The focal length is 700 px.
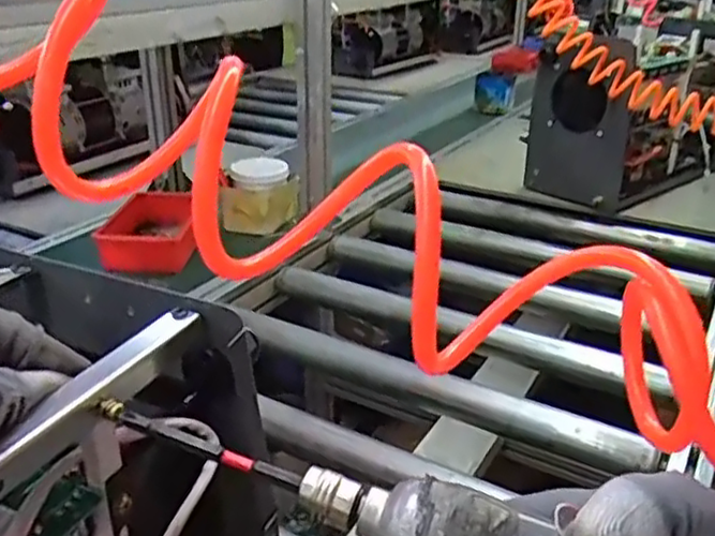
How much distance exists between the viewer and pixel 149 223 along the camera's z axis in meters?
1.217

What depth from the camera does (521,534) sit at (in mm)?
242

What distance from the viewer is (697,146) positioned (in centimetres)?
143.1

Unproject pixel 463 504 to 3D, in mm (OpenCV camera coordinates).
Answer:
(38, 84, 249)

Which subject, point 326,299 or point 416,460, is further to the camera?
point 326,299

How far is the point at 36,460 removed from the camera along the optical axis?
30.4 centimetres

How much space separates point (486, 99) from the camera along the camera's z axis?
2.093 metres

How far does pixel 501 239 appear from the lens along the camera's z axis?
1223 millimetres

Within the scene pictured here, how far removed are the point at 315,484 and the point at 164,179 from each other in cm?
114.5

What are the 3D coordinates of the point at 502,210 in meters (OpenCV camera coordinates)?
(0.278, -0.110, 1.354)

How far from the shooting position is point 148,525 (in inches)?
13.27

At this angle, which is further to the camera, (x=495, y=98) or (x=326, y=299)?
(x=495, y=98)

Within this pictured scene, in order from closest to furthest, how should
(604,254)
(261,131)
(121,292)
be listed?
(604,254)
(121,292)
(261,131)

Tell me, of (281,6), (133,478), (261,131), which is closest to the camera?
(133,478)

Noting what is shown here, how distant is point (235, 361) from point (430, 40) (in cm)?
266.8

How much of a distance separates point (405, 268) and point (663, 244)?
0.463 m

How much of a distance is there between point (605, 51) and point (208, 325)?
991 millimetres

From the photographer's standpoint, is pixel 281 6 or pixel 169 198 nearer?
pixel 281 6

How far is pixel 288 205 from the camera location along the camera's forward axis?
1217 mm

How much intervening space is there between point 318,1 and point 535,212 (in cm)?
56.8

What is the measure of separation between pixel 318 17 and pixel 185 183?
0.446 m

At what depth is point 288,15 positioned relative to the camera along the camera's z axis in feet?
3.484

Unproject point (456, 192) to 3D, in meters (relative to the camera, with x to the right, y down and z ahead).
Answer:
(0.198, -0.152, 1.411)
